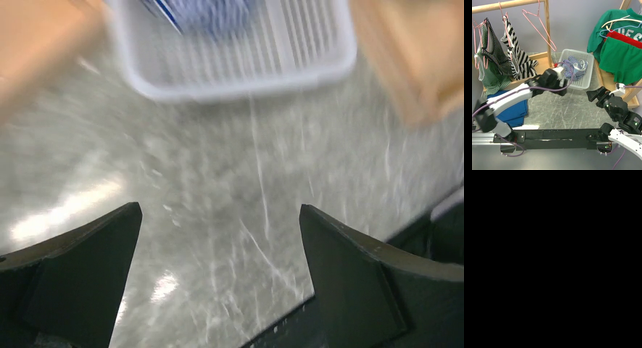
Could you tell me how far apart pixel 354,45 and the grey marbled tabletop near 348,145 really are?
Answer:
roughly 156mm
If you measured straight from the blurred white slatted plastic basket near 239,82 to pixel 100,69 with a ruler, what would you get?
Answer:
roughly 193mm
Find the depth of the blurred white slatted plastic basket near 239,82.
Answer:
roughly 294mm
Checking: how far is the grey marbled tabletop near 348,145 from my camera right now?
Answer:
roughly 440mm
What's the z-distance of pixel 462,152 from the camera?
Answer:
roughly 497mm
